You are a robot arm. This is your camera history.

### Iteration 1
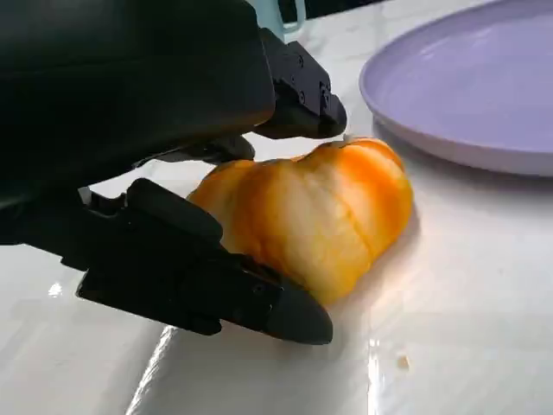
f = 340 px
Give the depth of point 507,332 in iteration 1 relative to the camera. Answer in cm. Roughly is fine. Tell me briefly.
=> The depth is 11 centimeters.

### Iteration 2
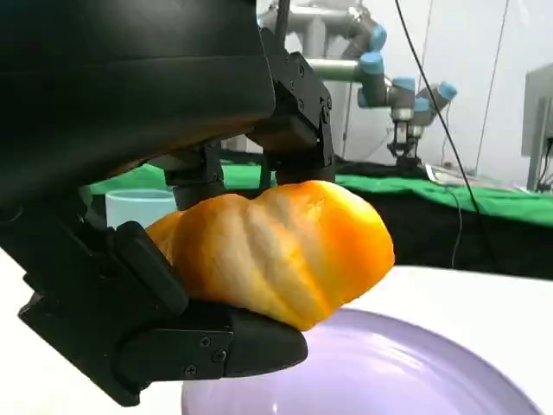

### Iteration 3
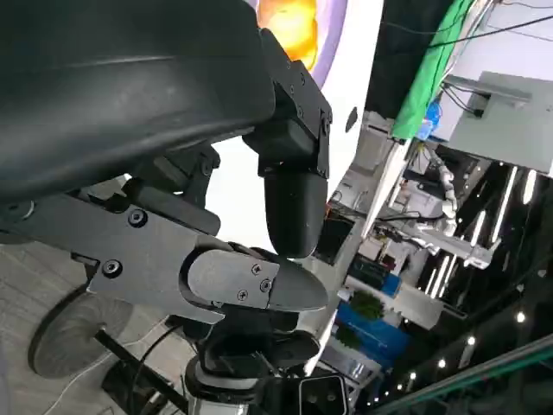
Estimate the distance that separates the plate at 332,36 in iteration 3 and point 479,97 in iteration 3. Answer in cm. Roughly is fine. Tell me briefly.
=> Around 117 centimeters.
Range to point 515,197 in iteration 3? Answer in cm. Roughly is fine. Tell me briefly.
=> Point 515,197 in iteration 3 sits about 422 centimeters away.
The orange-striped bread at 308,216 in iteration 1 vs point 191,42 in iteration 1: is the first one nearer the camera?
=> No.
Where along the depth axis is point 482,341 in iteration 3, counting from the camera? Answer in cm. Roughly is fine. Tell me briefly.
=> Point 482,341 in iteration 3 sits about 380 centimeters away.
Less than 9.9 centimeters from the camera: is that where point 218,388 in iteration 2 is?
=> No.
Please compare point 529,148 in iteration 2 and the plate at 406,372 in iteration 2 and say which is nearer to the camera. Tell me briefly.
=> The plate at 406,372 in iteration 2 is in front.
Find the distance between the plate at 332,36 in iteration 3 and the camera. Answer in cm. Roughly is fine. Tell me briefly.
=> 39 centimeters.
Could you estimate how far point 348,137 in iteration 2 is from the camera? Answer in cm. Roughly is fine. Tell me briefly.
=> About 182 centimeters.
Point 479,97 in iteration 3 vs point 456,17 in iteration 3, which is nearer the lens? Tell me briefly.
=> Point 456,17 in iteration 3 is closer to the camera.
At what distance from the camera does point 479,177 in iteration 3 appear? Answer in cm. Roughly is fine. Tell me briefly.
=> I'd estimate 465 centimeters.
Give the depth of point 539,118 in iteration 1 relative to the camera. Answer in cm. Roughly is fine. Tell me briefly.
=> 17 centimeters, roughly.
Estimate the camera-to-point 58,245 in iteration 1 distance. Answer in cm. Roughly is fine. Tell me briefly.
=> I'd say 8 centimeters.
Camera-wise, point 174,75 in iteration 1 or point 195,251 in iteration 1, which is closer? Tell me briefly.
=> It's point 174,75 in iteration 1.
